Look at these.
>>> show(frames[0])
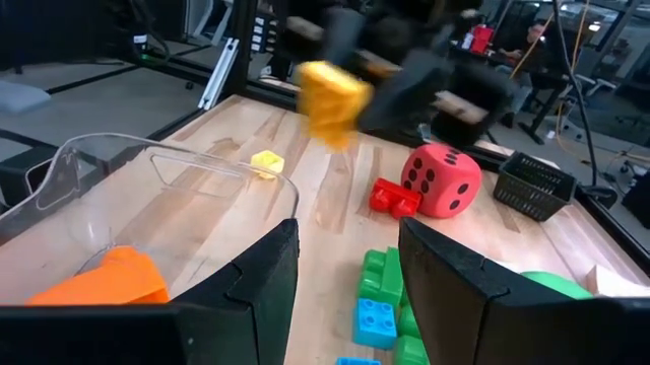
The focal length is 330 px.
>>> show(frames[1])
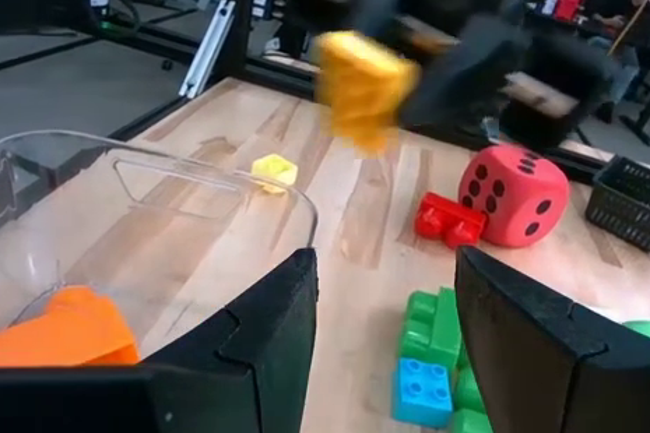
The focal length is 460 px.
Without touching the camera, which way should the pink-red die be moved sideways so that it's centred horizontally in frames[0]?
left
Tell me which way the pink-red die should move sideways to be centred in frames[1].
left
